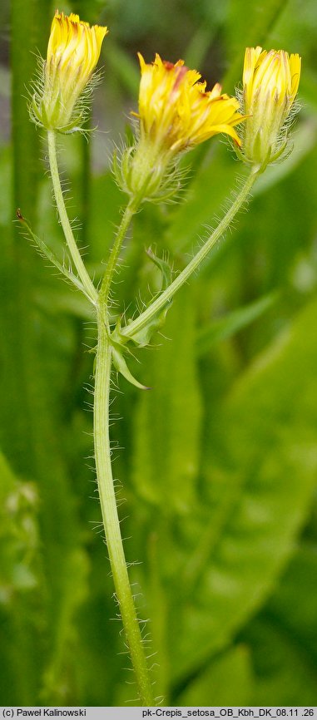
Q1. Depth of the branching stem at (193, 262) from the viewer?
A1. Relative to the camera, the branching stem at (193, 262) sits at a depth of 13.7 centimeters.

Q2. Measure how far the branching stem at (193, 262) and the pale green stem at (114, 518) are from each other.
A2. Taking depth into account, the branching stem at (193, 262) and the pale green stem at (114, 518) are 3.1 centimeters apart.

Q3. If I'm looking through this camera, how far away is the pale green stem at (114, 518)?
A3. In camera coordinates, the pale green stem at (114, 518) has a depth of 13.3 centimeters.

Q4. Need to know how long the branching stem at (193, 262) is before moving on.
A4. The true length of the branching stem at (193, 262), not its pixel size, is 2.4 centimeters.

